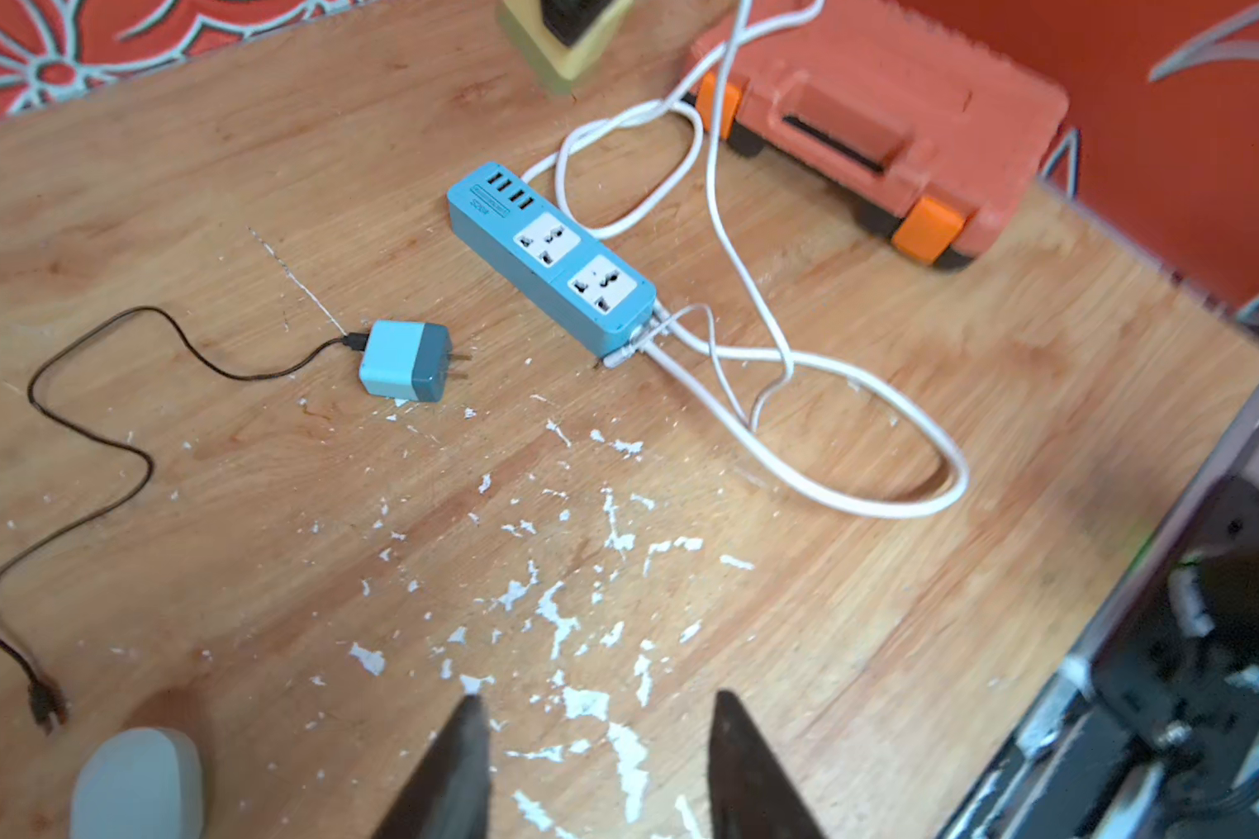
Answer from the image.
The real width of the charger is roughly 0.049 meters.
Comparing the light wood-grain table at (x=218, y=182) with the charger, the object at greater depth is the light wood-grain table.
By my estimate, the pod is 0.228 meters from the camera.
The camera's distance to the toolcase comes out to 0.428 meters.
